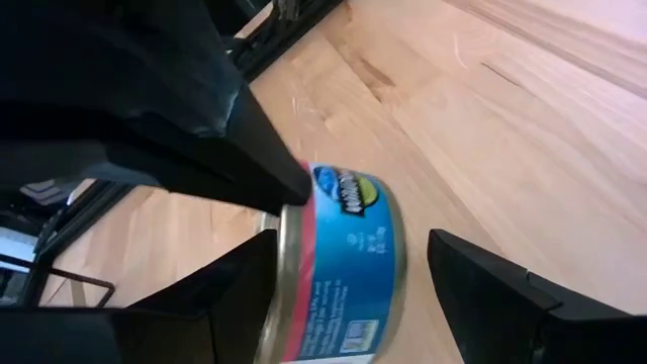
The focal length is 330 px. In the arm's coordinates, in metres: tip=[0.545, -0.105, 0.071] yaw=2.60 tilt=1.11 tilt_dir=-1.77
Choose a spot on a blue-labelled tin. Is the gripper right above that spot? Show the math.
Blue-labelled tin: at (348, 252)
Where the gripper would land: (356, 242)
Error right in the image ≈ 0.003 m
Error up in the image ≈ -0.009 m
Image right, in the arm's axes = (cos(yaw), sin(yaw)) = (cos(2.60), sin(2.60)) = (-0.857, 0.516)
Image up, in the arm's axes = (-sin(yaw), cos(yaw)) = (-0.516, -0.857)
Move = error right · image right + error up · image up = 0.003 · (-0.857, 0.516) + (-0.009) · (-0.516, -0.857) = (0.002, 0.009) m
New position = tip + move = (0.545, -0.105) + (0.002, 0.009) = (0.547, -0.096) m
Length of the move = √(0.002² + 0.009²) = 0.009 m
Lined up (within 0.02 m)? 0.009 < 0.02, so yes
